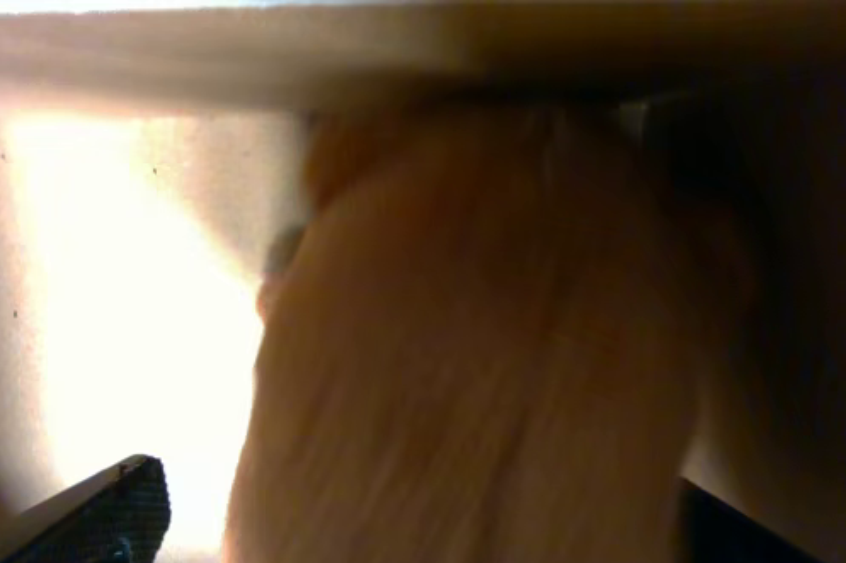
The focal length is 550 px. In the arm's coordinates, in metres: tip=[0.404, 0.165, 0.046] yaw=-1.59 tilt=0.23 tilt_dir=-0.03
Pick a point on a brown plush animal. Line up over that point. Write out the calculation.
Brown plush animal: at (501, 317)
Spot straight below the gripper: (396, 394)
Error right in the image ≈ 0.015 m
Error up in the image ≈ 0.035 m
Image right, in the arm's axes = (cos(yaw), sin(yaw)) = (cos(-1.59), sin(-1.59)) = (-0.019, -1.000)
Image up, in the arm's axes = (-sin(yaw), cos(yaw)) = (1.000, -0.019)
Move = error right · image right + error up · image up = 0.015 · (-0.019, -1.000) + 0.035 · (1.000, -0.019) = (0.035, -0.016) m
Target = tip + move = (0.404, 0.165) + (0.035, -0.016) = (0.439, 0.149) m
Length of the move = √(0.035² + (-0.016)²) = 0.038 m
Lined up before the move (within 0.02 m)? 0.038 ≥ 0.02, so no
